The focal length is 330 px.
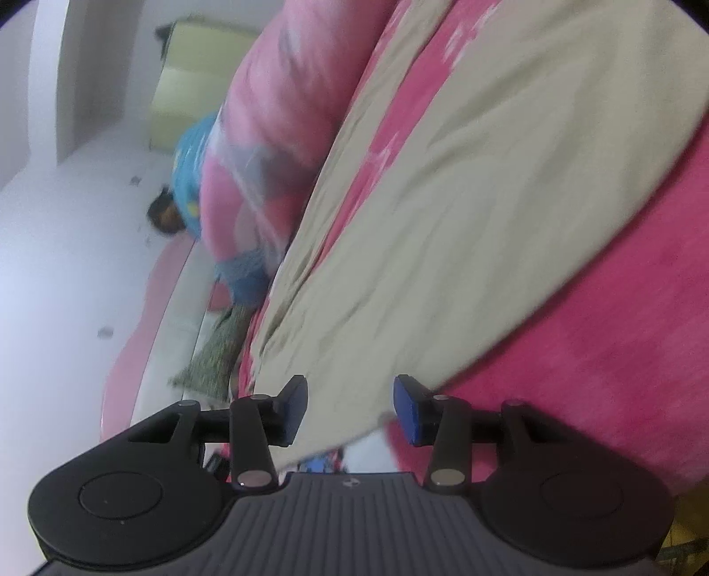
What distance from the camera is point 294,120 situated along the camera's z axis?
1.941 ft

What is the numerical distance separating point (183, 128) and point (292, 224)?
5.981ft

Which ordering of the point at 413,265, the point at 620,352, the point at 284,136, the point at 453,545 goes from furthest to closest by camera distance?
1. the point at 284,136
2. the point at 413,265
3. the point at 620,352
4. the point at 453,545

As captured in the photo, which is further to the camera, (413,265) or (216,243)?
(216,243)

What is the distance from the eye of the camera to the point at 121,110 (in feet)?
6.37

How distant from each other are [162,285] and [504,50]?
161.5 centimetres

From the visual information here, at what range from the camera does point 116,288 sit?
4.389 ft

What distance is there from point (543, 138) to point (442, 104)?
115 mm

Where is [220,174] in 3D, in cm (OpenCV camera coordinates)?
(-32.1, -31.4, 70.0)

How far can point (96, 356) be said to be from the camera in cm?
112.9

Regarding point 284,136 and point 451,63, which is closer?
point 451,63

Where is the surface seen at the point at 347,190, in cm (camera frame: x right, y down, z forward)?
(-1.1, -15.2, 41.9)

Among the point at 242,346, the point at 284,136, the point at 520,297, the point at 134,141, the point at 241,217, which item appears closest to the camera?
the point at 520,297

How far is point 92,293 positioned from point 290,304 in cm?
143.1

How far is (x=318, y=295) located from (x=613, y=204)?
321 millimetres

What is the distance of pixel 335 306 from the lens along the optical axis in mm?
301

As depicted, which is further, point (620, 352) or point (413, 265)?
point (413, 265)

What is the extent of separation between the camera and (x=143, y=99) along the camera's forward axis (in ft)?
6.25

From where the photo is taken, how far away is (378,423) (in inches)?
7.00

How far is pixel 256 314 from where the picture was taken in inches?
43.94

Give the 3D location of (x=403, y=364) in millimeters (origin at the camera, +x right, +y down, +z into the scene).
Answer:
(25, 30, 169)

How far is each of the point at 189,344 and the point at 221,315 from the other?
0.19m

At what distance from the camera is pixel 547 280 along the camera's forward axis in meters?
0.10
